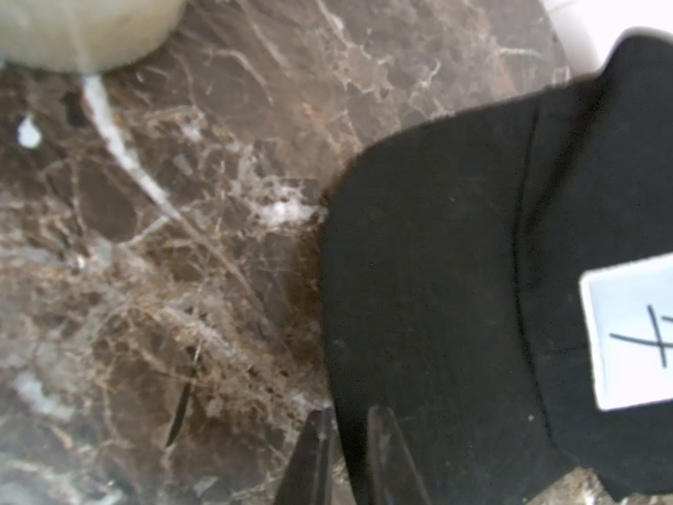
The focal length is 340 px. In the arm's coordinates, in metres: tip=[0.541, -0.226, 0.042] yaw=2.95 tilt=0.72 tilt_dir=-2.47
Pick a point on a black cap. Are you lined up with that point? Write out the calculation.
Black cap: pixel (489, 217)
Spot straight below the gripper: (344, 419)
Error right in the picture ~ 0.054 m
Error up in the picture ~ 0.055 m
Picture right, in the arm's axes = (cos(yaw), sin(yaw)) = (cos(2.95), sin(2.95)) = (-0.982, 0.190)
Picture up, in the arm's axes = (-sin(yaw), cos(yaw)) = (-0.190, -0.982)
Move = error right * picture right + error up * picture up = 0.054 * (-0.982, 0.190) + 0.055 * (-0.190, -0.982) = (-0.063, -0.044) m
Target = tip + move = (0.541, -0.226) + (-0.063, -0.044) = (0.478, -0.270) m
Length of the move = sqrt((-0.063)**2 + (-0.044)**2) = 0.077 m
Lined up (within 0.02 m)? 0.077 >= 0.02, so no
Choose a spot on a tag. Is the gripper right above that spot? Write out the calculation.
Tag: pixel (672, 309)
Spot straight below the gripper: (344, 419)
Error right in the picture ~ 0.089 m
Error up in the picture ~ 0.029 m
Picture right, in the arm's axes = (cos(yaw), sin(yaw)) = (cos(2.95), sin(2.95)) = (-0.982, 0.190)
Picture up, in the arm's axes = (-sin(yaw), cos(yaw)) = (-0.190, -0.982)
Move = error right * picture right + error up * picture up = 0.089 * (-0.982, 0.190) + 0.029 * (-0.190, -0.982) = (-0.093, -0.012) m
Target = tip + move = (0.541, -0.226) + (-0.093, -0.012) = (0.448, -0.238) m
Length of the move = sqrt((-0.093)**2 + (-0.012)**2) = 0.094 m
Lined up (within 0.02 m)? 0.094 >= 0.02, so no
